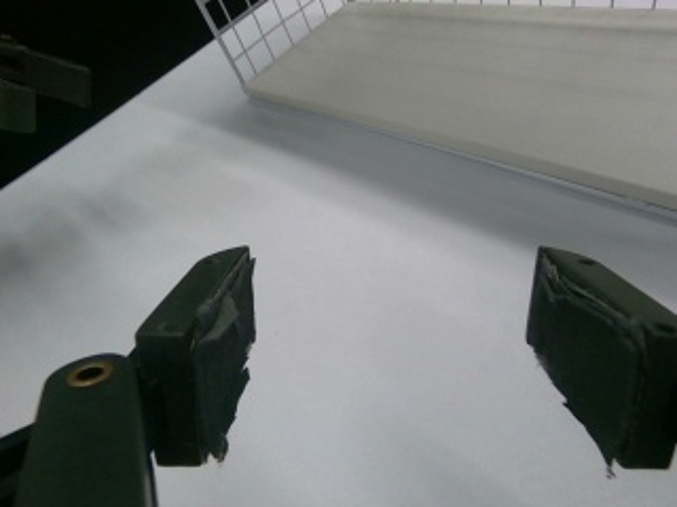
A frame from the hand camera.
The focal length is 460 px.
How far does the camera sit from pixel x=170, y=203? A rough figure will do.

~36 centimeters

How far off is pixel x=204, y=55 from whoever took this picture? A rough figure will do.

~52 centimeters

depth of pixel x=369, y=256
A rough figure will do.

~26 centimeters

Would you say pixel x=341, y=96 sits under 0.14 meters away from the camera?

no

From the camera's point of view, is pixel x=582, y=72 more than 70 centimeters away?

no

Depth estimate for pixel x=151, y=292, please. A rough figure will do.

~30 centimeters

